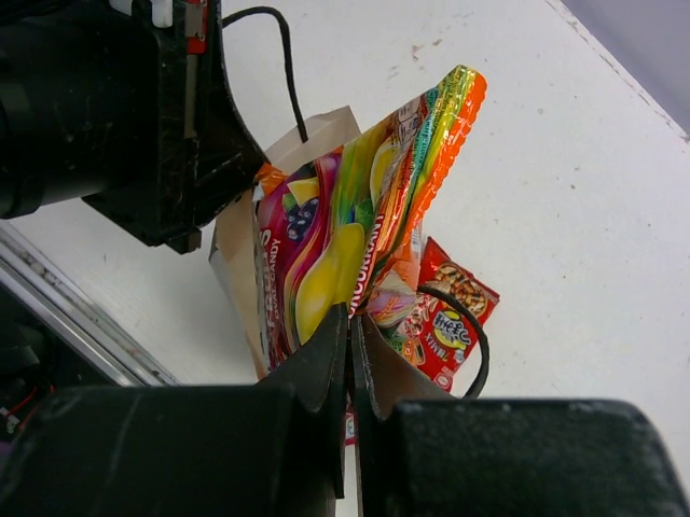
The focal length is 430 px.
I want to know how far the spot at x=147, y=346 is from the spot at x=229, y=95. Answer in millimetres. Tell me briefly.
316 millimeters
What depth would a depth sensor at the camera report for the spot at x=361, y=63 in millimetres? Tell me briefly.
Depth: 507 millimeters.
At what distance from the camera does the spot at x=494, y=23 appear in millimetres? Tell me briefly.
Roughly 562 millimeters from the viewpoint.
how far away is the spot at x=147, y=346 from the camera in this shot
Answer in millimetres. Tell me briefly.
411 millimeters.
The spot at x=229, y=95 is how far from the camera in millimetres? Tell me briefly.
It's about 177 millimeters away.
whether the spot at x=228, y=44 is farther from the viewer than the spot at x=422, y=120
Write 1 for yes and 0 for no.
1
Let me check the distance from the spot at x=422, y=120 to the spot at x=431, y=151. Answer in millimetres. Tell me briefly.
Around 13 millimeters, point to point.
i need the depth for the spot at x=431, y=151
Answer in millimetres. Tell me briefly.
Maybe 136 millimeters.
